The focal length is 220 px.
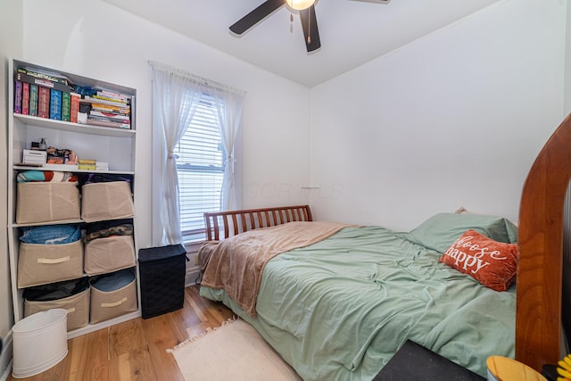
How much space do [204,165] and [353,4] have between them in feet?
6.94

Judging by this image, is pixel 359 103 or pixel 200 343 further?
pixel 359 103

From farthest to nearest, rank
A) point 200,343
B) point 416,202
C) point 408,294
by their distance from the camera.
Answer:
point 416,202 → point 200,343 → point 408,294

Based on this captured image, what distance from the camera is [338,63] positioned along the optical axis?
2.83 m

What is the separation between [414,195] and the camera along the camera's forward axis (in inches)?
93.4

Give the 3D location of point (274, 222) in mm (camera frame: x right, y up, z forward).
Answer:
(-153, -441, 2973)

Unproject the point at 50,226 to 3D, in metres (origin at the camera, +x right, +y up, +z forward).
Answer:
(-1.65, -0.25, 1.51)

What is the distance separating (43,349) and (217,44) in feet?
9.68

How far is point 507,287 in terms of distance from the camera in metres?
1.18

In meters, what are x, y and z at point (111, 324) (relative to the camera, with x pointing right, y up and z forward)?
(-1.38, -1.06, 1.72)

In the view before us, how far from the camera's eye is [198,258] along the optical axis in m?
2.16

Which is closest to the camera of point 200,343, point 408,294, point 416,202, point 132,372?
point 408,294

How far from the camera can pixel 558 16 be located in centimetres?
162

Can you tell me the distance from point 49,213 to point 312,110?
10.7 ft

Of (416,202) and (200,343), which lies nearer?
(200,343)

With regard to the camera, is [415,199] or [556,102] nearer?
[556,102]

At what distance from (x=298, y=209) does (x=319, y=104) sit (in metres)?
1.67

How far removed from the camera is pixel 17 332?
1267 millimetres

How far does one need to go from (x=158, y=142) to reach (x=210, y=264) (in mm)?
1312

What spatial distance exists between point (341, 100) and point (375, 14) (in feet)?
3.78

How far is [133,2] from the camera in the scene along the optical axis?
6.25 feet

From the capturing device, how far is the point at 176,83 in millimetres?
2234

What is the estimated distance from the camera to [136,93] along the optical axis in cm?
194
